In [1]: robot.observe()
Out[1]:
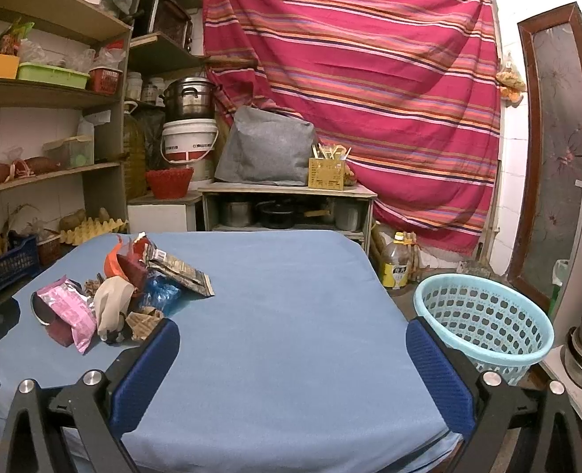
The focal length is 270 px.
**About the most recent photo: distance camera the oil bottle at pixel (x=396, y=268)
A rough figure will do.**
53 inches.

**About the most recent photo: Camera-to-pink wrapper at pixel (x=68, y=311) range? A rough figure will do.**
10 inches.

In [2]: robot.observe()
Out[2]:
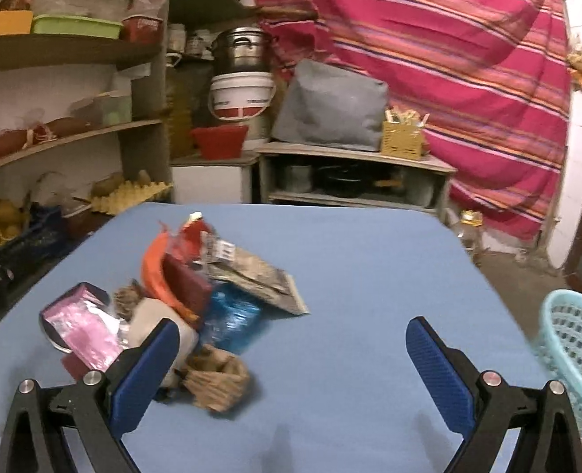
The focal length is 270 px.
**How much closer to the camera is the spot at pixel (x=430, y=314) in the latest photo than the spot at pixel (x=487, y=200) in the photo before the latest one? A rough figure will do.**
47 inches.

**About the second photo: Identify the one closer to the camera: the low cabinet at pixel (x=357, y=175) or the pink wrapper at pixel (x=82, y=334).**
The pink wrapper.

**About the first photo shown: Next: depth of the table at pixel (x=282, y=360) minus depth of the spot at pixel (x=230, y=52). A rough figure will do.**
-41 inches.

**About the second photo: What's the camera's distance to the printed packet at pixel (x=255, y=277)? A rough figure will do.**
12 inches.

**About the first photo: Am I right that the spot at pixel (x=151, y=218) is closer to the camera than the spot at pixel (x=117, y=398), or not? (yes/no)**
No.

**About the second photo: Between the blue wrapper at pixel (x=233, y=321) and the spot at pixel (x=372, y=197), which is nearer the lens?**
The blue wrapper at pixel (x=233, y=321).

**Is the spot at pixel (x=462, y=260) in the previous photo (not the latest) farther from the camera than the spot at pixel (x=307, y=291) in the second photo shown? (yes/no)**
Yes.

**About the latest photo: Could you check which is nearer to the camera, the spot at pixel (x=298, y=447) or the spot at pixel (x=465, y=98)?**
The spot at pixel (x=298, y=447).

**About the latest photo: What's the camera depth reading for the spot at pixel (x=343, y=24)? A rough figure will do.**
41 inches.

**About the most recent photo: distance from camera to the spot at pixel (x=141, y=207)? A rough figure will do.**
24 inches.

